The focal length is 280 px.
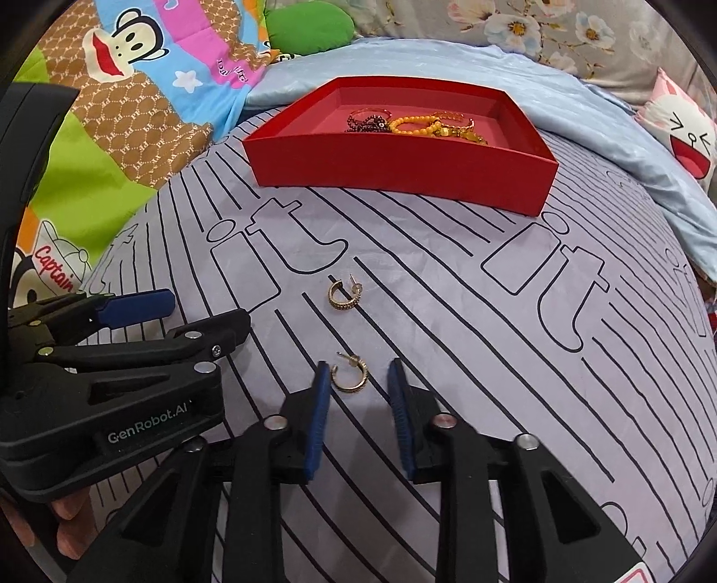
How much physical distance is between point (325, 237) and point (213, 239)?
0.094 meters

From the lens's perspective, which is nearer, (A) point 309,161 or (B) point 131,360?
(B) point 131,360

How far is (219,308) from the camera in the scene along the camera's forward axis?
0.516ft

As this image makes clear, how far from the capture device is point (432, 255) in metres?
0.163

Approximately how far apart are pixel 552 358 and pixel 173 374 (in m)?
0.166

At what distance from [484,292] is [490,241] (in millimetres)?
42

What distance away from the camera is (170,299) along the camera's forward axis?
0.153 m

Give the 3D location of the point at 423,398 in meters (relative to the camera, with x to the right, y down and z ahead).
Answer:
(0.022, 0.034, 0.092)

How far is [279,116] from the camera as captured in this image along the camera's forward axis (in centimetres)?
22.0

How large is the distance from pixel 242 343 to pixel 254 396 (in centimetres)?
3.2

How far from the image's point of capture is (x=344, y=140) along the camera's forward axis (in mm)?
169

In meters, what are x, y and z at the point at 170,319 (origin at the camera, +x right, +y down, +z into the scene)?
(-0.129, 0.012, 0.157)

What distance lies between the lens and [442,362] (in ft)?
0.421

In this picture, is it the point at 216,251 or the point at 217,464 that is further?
the point at 216,251

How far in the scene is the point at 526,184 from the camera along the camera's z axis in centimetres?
15.7

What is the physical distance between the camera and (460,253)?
162 millimetres

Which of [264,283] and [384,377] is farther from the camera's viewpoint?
[264,283]

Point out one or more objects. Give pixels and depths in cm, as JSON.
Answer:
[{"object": "tray", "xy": [403, 172], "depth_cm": 18.2}, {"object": "bedsheet", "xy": [471, 323], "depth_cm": 13.8}]
